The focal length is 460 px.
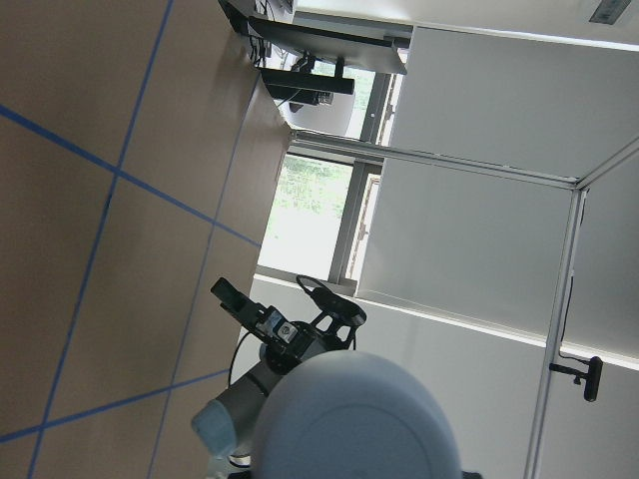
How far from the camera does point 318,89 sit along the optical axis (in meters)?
1.251

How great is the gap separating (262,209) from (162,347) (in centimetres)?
56.1

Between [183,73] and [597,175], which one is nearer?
[183,73]

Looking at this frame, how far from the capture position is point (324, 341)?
0.659 meters

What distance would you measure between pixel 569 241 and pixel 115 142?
1232 millimetres

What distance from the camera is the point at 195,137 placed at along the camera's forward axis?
3.115 feet

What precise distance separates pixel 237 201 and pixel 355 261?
174.3 cm

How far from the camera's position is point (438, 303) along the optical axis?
8.394 ft

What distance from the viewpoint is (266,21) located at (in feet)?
3.317

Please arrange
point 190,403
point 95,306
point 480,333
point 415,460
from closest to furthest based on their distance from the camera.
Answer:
point 415,460 < point 95,306 < point 190,403 < point 480,333

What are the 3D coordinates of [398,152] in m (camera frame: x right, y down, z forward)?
(0.259, -0.292, 1.516)

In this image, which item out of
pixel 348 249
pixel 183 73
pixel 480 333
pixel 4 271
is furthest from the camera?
pixel 348 249

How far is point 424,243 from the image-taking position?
261.4 cm

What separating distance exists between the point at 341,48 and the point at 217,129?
13.17 inches

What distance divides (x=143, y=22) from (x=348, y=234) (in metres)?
2.279

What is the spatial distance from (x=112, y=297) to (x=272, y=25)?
66.1 centimetres

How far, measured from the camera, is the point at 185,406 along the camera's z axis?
1197 mm

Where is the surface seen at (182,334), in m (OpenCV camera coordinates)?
(-0.324, 0.220, 1.093)

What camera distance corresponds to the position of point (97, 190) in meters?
0.701

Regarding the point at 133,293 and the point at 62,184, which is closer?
the point at 62,184

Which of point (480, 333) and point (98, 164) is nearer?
point (98, 164)

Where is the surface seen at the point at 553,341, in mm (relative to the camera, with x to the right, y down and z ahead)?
(662, 284, 1309)

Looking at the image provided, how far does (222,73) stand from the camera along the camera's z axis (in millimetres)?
996
